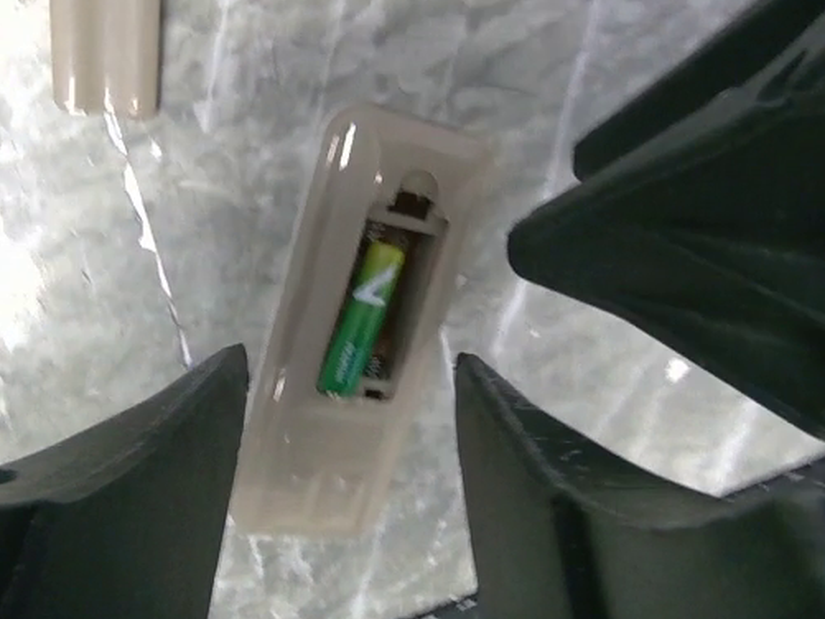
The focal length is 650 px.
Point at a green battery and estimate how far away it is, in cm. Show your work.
Position in the image: (348, 358)
Edges: (333, 394), (391, 243)
Size in pixels = √((391 - 333)² + (394 - 243)²) = 162 px
True size ≈ 4.3 cm
Depth = focal length · true size / size in pixels = 650 · 4.3 / 162 = 17.3 cm
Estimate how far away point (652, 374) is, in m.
0.25
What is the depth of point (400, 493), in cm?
23.0
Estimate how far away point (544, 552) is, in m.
0.07
